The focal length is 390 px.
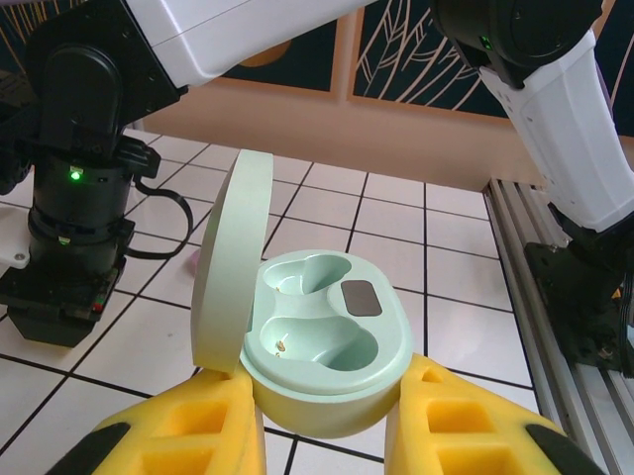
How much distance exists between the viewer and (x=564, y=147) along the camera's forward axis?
0.300 metres

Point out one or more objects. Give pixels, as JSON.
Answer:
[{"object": "mint charging case", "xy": [333, 361]}]

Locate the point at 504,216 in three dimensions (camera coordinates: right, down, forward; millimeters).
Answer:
(296, -37, 609)

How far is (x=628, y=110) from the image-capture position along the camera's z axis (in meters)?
0.617

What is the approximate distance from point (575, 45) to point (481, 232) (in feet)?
1.191

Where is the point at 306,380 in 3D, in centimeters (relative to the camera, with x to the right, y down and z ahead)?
(-0.2, 2.7, 7.5)

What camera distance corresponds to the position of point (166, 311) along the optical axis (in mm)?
396

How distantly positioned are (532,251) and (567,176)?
8.88 inches

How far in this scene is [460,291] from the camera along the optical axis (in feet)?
1.504

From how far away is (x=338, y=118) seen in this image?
721mm

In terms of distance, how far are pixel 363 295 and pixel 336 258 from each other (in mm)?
19

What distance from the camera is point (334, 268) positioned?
0.116 m

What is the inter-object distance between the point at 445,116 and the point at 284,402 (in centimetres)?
69.5

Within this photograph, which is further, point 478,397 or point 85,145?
point 85,145

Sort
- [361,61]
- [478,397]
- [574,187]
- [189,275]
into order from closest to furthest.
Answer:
[478,397], [574,187], [189,275], [361,61]

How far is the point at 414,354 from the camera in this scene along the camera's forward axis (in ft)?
0.283

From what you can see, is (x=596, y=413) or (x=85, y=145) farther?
(x=596, y=413)

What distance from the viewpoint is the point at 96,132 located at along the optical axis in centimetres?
21.3
